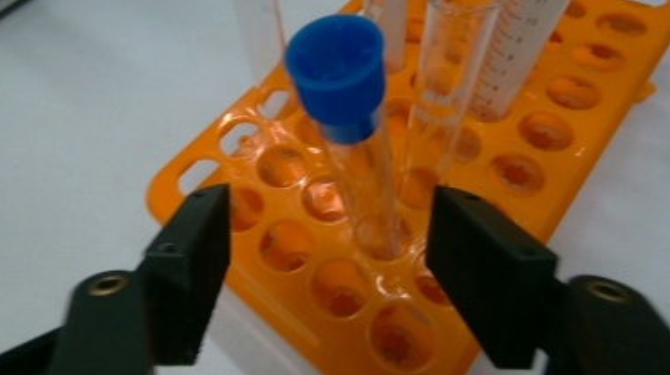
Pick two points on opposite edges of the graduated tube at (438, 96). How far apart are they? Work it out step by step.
True span ≈ 1.4 cm
Edge pixels: (413, 88), (467, 105)
Span in the image = sqrt((467 - 413)^2 + (105 - 88)^2) = 57 px
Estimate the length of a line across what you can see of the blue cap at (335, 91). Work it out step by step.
True span ≈ 2.1 cm
Edge pixels: (335, 15), (335, 141)
Span in the image = 141 - 15 = 126 px
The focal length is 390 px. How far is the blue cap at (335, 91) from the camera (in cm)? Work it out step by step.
Depth = focal length * true span / span in the image = 390 * 2.1 / 126 = 6.5 cm
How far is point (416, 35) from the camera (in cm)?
17.3
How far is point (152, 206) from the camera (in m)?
0.146
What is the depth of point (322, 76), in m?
0.067
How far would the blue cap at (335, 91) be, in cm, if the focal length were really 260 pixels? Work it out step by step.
Depth = focal length * true span / span in the image = 260 * 2.1 / 126 = 4.3 cm
